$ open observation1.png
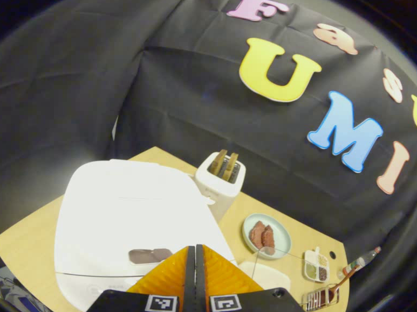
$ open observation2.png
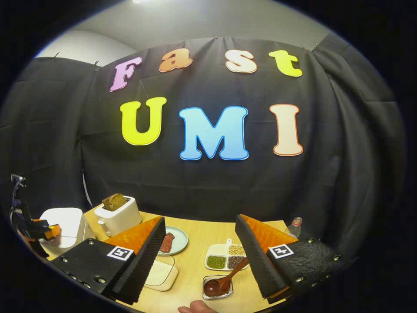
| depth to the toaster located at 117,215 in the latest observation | 40.8 cm. |
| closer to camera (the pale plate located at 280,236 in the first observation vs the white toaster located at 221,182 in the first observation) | The white toaster. |
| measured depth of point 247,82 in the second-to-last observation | 70.7 cm. |
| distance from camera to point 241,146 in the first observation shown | 80.7 cm. |
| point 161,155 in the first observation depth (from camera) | 87.0 cm. |
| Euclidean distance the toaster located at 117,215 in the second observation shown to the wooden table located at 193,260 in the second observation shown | 34.8 cm. |
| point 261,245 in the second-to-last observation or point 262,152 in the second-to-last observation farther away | Point 262,152 in the second-to-last observation. |
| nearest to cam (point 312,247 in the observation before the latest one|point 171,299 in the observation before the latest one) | Point 171,299 in the observation before the latest one. |
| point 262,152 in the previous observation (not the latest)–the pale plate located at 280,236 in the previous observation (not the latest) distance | 43.7 cm. |
